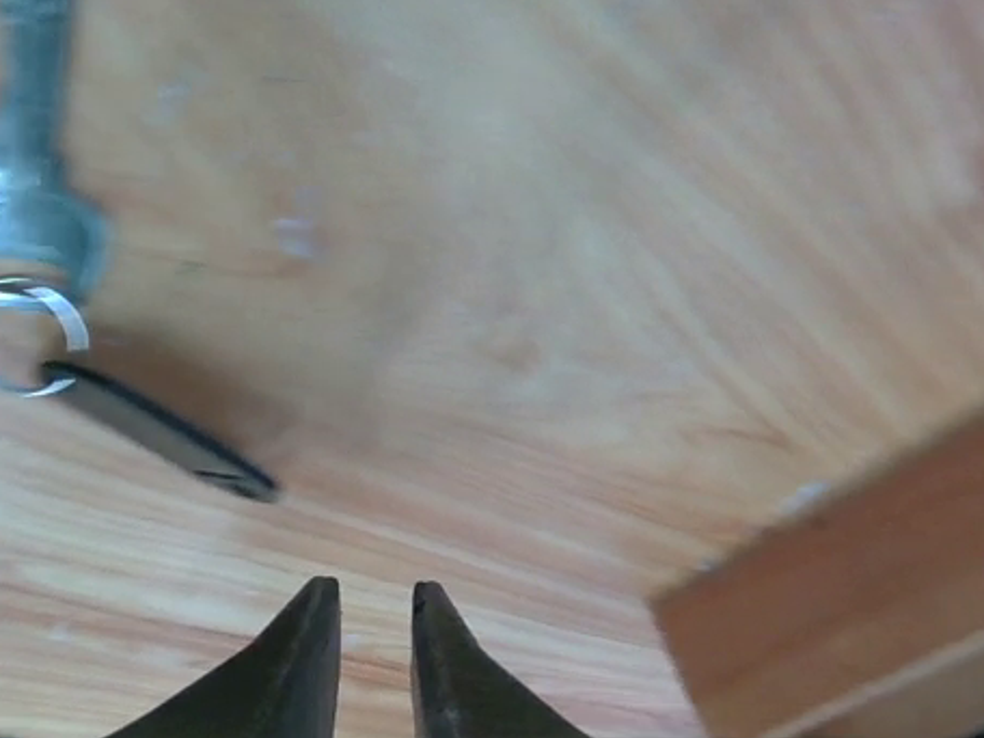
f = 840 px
Which image half, left or right, should the arm drop a lid in so it shares a side with the silver key at 7,206?
Answer:
Left
Were the black tag at 111,404 moved across to the gripper's other side, would it appear right of the gripper in the image?
Answer:
Yes
